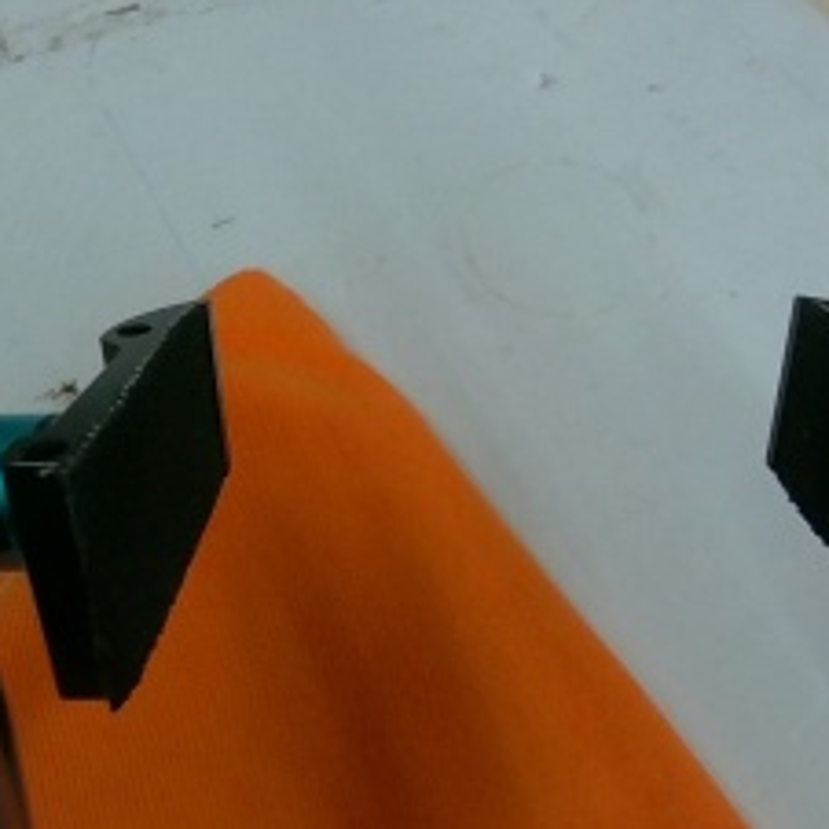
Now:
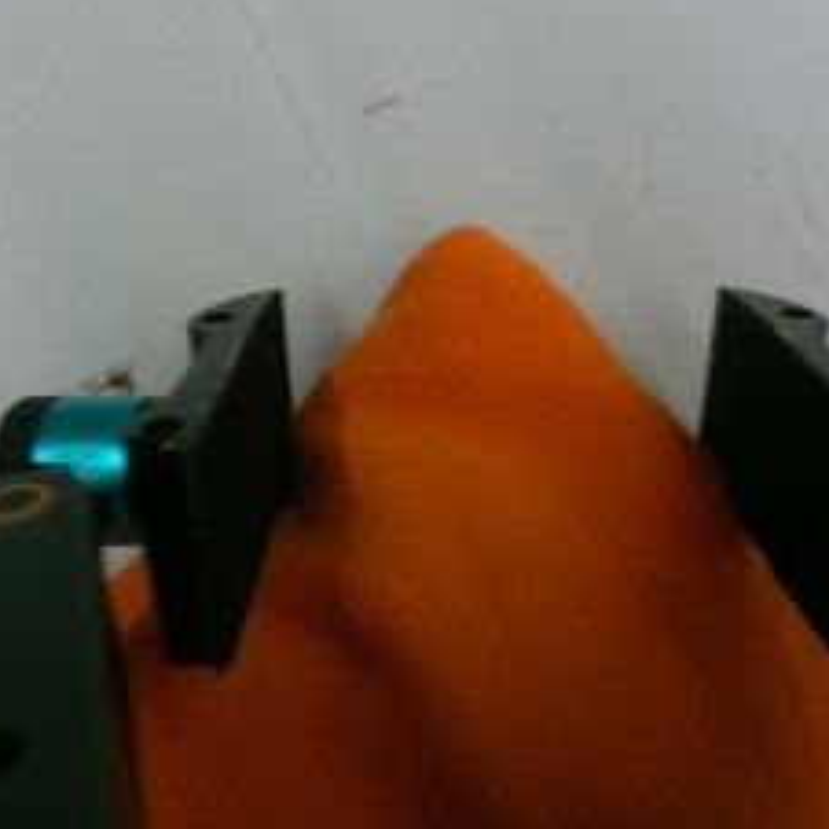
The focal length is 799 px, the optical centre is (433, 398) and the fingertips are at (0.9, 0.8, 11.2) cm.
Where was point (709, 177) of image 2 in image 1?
[416, 250]
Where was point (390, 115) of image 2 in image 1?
[229, 229]
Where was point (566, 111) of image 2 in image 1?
[332, 218]
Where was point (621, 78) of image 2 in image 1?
[365, 196]
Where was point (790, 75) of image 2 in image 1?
[464, 189]
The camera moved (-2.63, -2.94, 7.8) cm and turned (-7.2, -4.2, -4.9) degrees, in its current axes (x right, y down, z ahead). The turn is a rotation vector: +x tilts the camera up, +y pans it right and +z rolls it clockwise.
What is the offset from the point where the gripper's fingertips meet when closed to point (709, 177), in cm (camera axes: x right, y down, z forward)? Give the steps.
Same point in image 1: (416, 250)
Lens distortion: small
Corrected for the turn = (416, 250) rotated by (7.2, 4.2, 4.9) degrees = (493, 144)
Shift in x = 493 - 709 = -216 px
Pixels from centre = 493 - 433 = 60 px
Depth = (focal length × move right - pixels from centre × move ahead) / shift = (799 × (-2.63) - 60 × 7.8) / (-216) = (-2101.37 - 468) / (-216) = -2569.37 / (-216) = 11.9 cm
Right of the camera = (x - centre x) × depth / focal length = (709 - 433) × 11.9 / 799 = 4.1 cm
Down from the camera = (y - centre y) × depth / focal length = (177 - 398) × 11.9 / 799 = -3.3 cm
Offset = (right, down, depth) - fingertips = (4.1, -3.3, 11.9) - (0.9, 0.8, 11.2) = (3.2, -4.1, 0.7) cm
Is that point where the fingertips would close? no
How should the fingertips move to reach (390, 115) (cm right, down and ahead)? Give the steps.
Same point in image 1: (229, 229)
Lens distortion: small
Corrected for the turn = (229, 229) rotated by (7.2, 4.2, 4.9) degrees = (304, 109)
Shift in x = 304 - 390 = -86 px
Pixels from centre = 304 - 433 = -129 px
Depth = (focal length × move right - pixels from centre × move ahead) / shift = (799 × (-2.63) - (-129) × 7.8) / (-86) = (-2101.37 - (-1006.2)) / (-86) = -1095.17 / (-86) = 12.7 cm
Right of the camera = (x - centre x) × depth / focal length = (390 - 433) × 12.7 / 799 = -0.7 cm
Down from the camera = (y - centre y) × depth / focal length = (115 - 398) × 12.7 / 799 = -4.5 cm
Offset = (right, down, depth) - fingertips = (-0.7, -4.5, 12.7) - (0.9, 0.8, 11.2) = (-1.6, -5.3, 1.5) cm
Is that point where the fingertips would close? no
